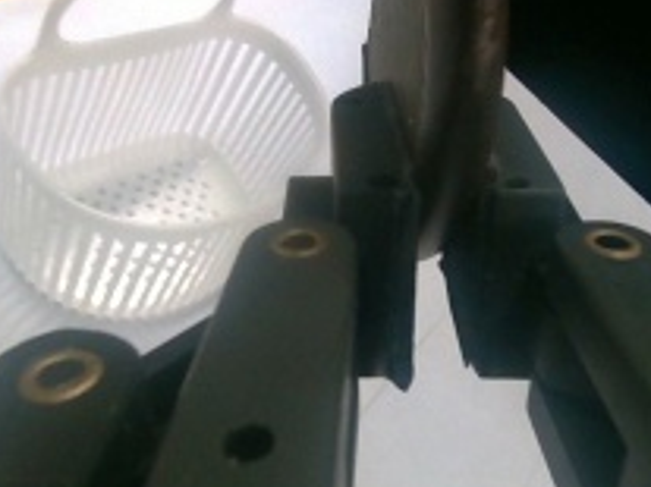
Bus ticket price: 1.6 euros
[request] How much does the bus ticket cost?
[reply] 1.6 euros
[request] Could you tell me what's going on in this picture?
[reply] A black gripper with brass-coloured rings at its joints is holding a brownish-grey object with a rounded edge, seen nearly edge-on. To the left, a white plastic basket with slotted sides and a handle sits on a pale surface. The picture is a bit blurry.
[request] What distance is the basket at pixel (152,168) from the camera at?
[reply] ~36.2 cm
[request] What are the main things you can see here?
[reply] A white slotted basket, black gripper fingers, a brownish-grey object with a rounded edge
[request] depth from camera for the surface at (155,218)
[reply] ~34.8 cm
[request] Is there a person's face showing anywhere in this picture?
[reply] No, there isn't.
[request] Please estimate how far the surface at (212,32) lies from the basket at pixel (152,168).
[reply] ~8.5 cm
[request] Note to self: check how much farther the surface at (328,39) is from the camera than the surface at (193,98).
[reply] ~14.0 cm
